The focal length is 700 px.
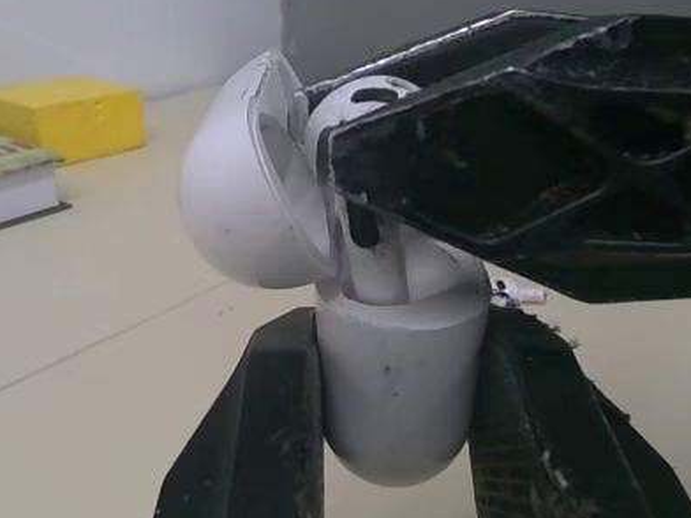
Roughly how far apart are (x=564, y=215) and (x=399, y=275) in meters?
0.02

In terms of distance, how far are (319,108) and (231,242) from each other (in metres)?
0.02

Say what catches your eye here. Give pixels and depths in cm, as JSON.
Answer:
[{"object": "earbud case", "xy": [397, 384], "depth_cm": 7.6}]

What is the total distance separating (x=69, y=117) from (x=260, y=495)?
1.822 feet

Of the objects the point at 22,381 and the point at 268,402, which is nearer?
the point at 268,402

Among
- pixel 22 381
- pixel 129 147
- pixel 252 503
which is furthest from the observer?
pixel 129 147

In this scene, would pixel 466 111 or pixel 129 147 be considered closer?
pixel 466 111

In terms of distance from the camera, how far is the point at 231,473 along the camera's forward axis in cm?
6.3

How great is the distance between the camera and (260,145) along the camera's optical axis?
2.68 inches

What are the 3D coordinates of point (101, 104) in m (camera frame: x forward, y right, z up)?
(0.577, -0.205, 0.129)

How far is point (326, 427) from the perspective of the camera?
84 mm

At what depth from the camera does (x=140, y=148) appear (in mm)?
602

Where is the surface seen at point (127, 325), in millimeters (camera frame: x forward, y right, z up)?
(319, -101, -31)

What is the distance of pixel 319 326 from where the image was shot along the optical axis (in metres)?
0.08

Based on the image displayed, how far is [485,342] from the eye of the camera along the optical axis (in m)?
0.08

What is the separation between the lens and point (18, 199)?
0.44 meters

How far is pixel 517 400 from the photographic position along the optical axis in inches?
2.68

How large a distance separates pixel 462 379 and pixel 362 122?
32 mm
